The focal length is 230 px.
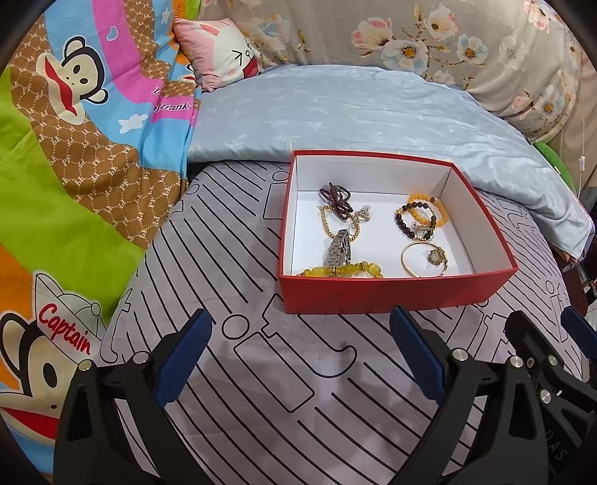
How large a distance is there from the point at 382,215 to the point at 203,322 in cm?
25.0

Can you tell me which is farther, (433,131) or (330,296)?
(433,131)

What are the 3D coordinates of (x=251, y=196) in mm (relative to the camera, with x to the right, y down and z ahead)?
(-65, -63, 310)

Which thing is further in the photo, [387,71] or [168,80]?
[387,71]

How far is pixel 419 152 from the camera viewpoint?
32.5 cm

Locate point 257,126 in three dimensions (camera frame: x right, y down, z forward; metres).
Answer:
(-0.076, -0.216, 0.386)

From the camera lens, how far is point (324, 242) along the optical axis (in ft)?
0.846

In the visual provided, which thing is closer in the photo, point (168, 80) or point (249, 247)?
point (249, 247)

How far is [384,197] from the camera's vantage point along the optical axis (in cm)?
30.5

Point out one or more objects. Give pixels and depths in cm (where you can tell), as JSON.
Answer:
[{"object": "pink rabbit pillow", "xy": [219, 47]}, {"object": "orange bead bracelet", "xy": [444, 214]}, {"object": "gold chain", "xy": [326, 227]}, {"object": "gold bangle", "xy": [423, 258]}, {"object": "red box", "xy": [395, 294], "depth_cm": 16.8}, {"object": "silver watch band", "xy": [337, 252]}]

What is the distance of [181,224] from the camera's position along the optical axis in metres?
0.282

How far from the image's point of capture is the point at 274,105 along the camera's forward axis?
464 millimetres

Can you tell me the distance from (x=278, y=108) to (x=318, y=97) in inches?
5.33

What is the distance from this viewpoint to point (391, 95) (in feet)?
1.925

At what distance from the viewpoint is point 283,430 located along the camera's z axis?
13.7 centimetres

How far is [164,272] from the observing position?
0.232m

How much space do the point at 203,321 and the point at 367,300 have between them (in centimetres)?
12.9

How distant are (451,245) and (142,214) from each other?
47.5cm
